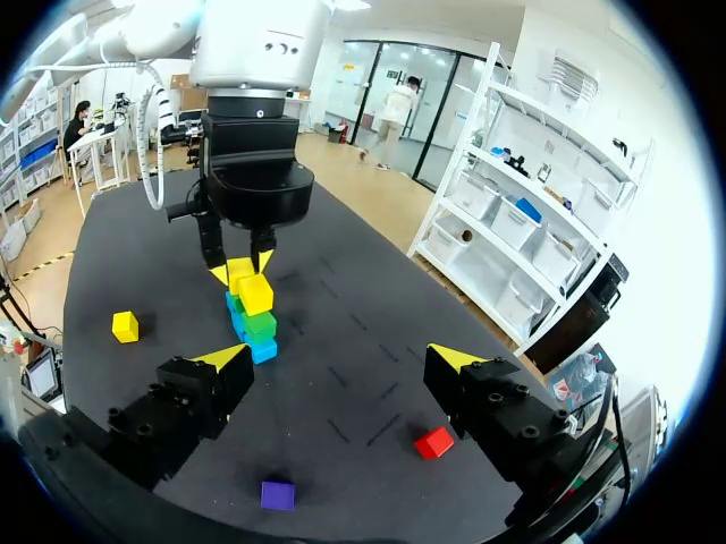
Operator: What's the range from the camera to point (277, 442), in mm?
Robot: 196 millimetres
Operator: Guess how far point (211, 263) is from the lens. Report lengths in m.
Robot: 0.217 metres
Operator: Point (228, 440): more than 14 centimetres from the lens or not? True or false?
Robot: true
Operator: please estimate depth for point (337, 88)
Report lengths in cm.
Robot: 360.7 centimetres
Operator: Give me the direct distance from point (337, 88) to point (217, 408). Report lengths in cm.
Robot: 486.7 centimetres
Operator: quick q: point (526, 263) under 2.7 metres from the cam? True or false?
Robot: true
